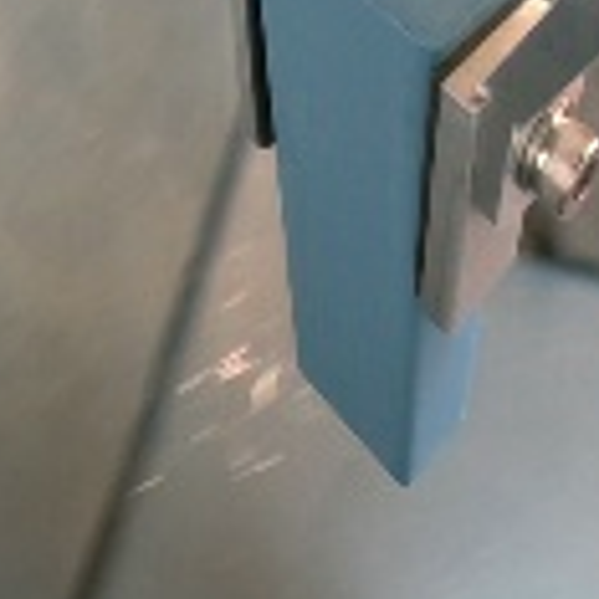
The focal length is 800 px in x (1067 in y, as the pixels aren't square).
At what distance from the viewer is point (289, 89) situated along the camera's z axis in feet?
0.461

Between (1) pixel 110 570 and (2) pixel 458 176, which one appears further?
(1) pixel 110 570

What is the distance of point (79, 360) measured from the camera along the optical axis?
28.2 centimetres

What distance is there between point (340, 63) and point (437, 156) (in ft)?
0.063

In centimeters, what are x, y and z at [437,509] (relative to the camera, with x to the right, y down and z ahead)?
(5.0, 5.7, 28.3)

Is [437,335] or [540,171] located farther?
[437,335]

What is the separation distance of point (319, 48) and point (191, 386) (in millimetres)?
196

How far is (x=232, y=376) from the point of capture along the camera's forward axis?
0.313 metres

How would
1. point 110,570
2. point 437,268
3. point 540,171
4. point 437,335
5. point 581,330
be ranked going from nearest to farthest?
point 540,171
point 437,268
point 437,335
point 110,570
point 581,330

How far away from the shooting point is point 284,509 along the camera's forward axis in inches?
11.22

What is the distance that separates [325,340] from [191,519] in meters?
0.123

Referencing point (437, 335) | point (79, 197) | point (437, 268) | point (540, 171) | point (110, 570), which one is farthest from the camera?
point (79, 197)

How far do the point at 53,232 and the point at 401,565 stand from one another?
151 millimetres

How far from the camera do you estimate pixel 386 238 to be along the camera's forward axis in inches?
5.55

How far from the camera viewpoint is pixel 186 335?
32.2 centimetres

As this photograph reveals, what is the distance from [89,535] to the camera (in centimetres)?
27.0

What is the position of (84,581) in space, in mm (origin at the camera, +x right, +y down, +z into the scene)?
(-74, 73, 274)

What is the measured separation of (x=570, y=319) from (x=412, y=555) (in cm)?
10.4

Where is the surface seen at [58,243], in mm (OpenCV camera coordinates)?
(-85, -15, 288)

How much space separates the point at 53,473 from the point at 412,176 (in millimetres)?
181

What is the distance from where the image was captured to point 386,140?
0.415 ft

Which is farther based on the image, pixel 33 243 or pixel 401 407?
pixel 33 243

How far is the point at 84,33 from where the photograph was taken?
317 millimetres
